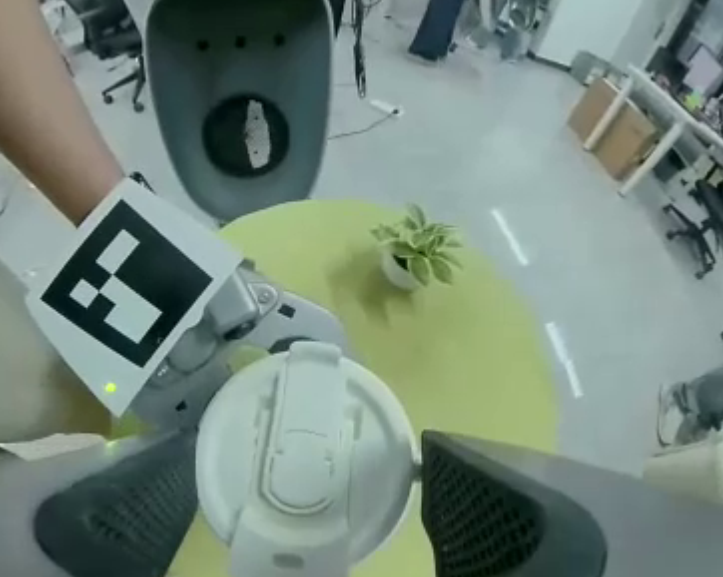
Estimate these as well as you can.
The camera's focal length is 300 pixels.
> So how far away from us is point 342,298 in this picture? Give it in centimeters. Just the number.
34.7
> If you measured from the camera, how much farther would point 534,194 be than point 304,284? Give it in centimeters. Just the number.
126.5
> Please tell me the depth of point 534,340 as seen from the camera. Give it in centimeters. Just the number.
36.6
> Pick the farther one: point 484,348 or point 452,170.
point 452,170
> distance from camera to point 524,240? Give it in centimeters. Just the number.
142.4
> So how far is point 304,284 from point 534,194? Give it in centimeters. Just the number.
173.9
